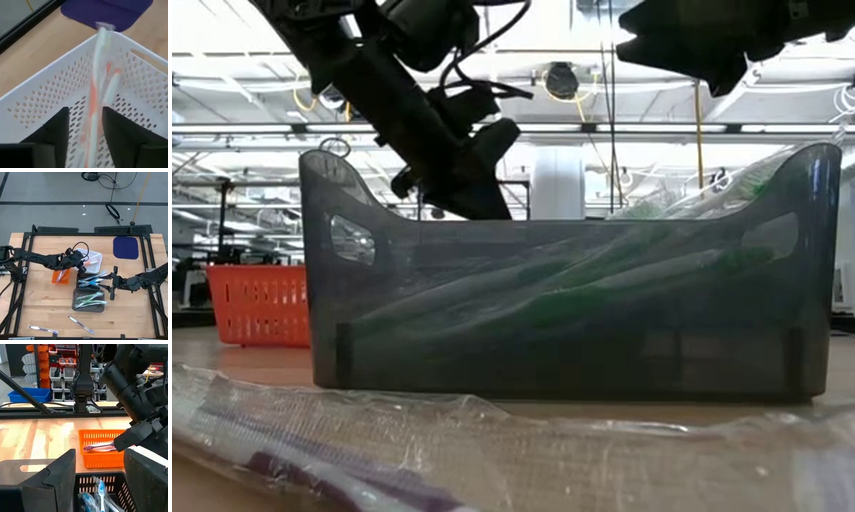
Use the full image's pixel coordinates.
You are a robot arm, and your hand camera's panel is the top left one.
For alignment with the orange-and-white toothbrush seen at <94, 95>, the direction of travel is right.
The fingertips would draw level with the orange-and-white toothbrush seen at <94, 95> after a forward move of 7.4 cm.
